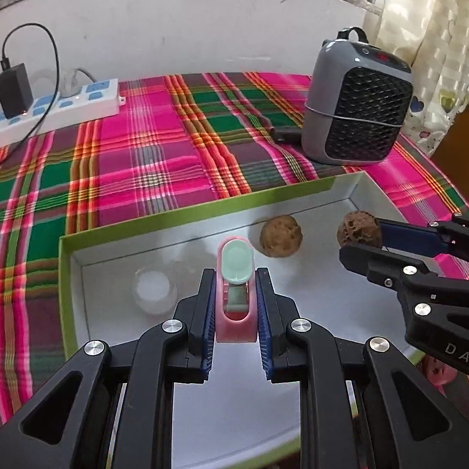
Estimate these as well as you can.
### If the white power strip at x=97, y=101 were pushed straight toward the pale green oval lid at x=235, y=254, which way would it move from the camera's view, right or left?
right

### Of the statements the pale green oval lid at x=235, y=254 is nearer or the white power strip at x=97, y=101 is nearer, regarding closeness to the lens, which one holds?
the pale green oval lid is nearer

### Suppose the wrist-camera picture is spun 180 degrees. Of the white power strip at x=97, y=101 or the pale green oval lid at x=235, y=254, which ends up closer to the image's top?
the pale green oval lid

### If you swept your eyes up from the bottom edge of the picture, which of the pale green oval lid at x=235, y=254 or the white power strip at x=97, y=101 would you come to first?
the pale green oval lid

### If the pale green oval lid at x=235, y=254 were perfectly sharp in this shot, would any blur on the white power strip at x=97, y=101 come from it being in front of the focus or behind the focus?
behind the focus

